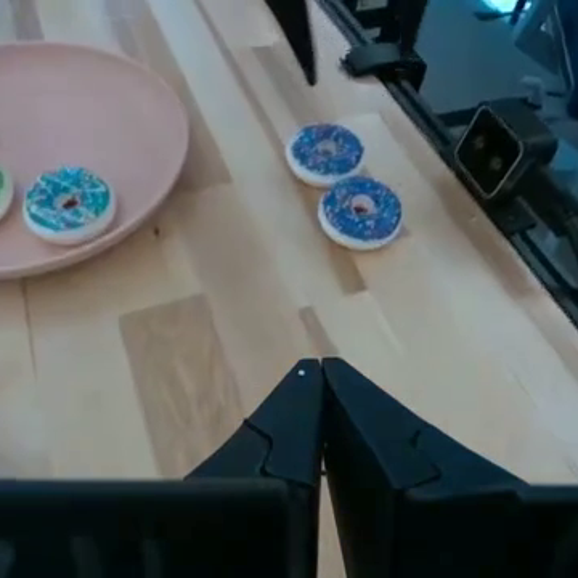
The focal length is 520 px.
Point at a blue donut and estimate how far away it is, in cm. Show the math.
Location: (360, 206)
Endpoints: (323, 196), (400, 222)
Size in the image = √((400 - 323)² + (222 - 196)²) = 81 px
Physical size ≈ 4.7 cm
Depth = focal length · physical size / size in the image = 520 · 4.7 / 81 = 30.2 cm
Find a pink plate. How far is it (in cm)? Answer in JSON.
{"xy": [74, 106], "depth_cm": 34.6}
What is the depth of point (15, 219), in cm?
29.2
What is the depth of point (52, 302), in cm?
27.1
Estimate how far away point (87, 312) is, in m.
0.270
